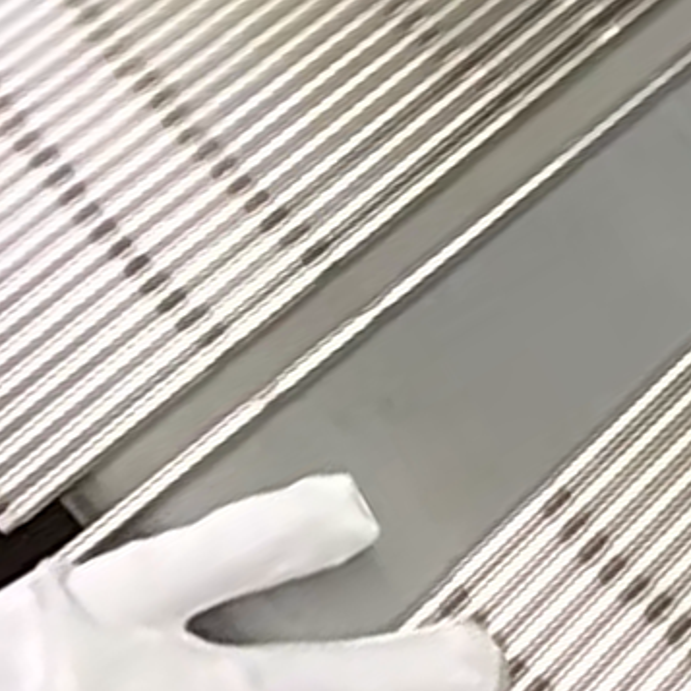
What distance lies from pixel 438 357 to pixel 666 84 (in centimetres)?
9.0

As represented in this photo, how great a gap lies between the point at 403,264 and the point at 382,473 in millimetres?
49

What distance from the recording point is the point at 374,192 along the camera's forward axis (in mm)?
351

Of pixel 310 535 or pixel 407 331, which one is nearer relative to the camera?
pixel 310 535

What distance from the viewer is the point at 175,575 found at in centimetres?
30.4

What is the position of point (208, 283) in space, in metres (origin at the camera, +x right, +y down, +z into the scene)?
(-0.031, -0.014, 0.346)

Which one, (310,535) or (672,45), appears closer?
(310,535)

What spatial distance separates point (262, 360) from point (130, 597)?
0.063m

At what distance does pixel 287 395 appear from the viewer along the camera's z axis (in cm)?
33.5

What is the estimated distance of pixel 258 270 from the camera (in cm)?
34.5

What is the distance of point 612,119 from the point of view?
1.163ft

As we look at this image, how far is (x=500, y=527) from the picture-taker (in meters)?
0.322

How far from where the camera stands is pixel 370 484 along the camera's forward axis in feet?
1.075

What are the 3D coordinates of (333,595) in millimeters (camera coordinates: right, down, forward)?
(-2, 51, 316)

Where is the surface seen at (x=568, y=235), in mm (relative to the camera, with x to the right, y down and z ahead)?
(52, -26, 345)

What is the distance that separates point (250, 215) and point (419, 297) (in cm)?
4.4

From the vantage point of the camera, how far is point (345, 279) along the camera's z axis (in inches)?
13.51

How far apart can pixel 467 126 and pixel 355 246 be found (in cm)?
4.1

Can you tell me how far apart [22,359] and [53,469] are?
27mm

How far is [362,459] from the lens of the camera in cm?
33.0
